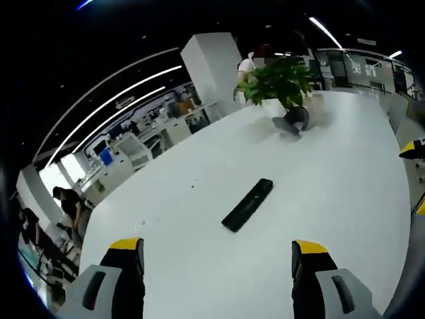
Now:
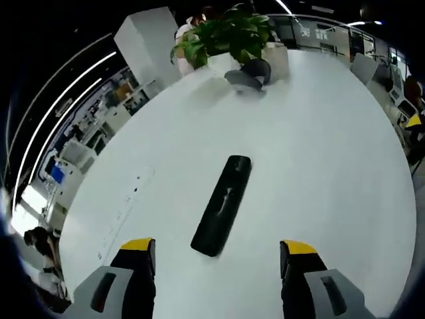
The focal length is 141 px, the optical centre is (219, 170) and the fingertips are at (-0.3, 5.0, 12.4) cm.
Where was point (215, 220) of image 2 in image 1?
[241, 212]
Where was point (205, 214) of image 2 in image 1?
[236, 207]
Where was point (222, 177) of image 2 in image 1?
[253, 189]
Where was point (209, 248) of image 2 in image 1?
[232, 226]
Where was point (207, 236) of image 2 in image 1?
[233, 219]
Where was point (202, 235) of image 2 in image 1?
[230, 218]
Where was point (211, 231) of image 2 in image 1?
[236, 218]
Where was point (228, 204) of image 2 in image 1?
[252, 205]
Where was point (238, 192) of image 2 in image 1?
[259, 200]
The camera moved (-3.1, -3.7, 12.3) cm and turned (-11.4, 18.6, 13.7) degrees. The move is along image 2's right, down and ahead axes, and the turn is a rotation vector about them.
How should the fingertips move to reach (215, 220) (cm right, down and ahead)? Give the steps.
Same point in image 1: (241, 212)
Lens distortion: small
Corrected for the turn = (241, 212) rotated by (11.4, -18.6, -13.7) degrees = (201, 182)
Disparity in y = 182 - 220 = -38 px
Pixels from centre = 182 - 170 = 12 px
Depth = (focal length * move down - pixels from centre * move ahead) / disparity = (141 * (-3.7) - 12 * 12.3) / (-38) = (-521.7 - 147.6) / (-38) = -669.3 / (-38) = 17.6 cm
Right of the camera: about -0.6 cm
Down from the camera: about 6.5 cm
Offset = (right, down, depth) - fingertips = (-0.6, 6.5, 17.6) - (-0.3, 5.0, 12.4) = (-0.3, 1.5, 5.2) cm
Between the fingers? no
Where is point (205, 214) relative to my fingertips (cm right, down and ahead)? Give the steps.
Same point in image 1: (236, 207)
Lens distortion: small
Corrected for the turn = (236, 207) rotated by (11.4, -18.6, -13.7) degrees = (195, 179)
Disparity in y = 179 - 214 = -35 px
Pixels from centre = 179 - 170 = 9 px
Depth = (focal length * move down - pixels from centre * move ahead) / disparity = (141 * (-3.7) - 9 * 12.3) / (-35) = (-521.7 - 110.7) / (-35) = -632.4 / (-35) = 18.1 cm
Right of the camera: about -1.9 cm
Down from the camera: about 5.9 cm
Offset = (right, down, depth) - fingertips = (-1.9, 5.9, 18.1) - (-0.3, 5.0, 12.4) = (-1.6, 0.9, 5.7) cm
Between the fingers? no
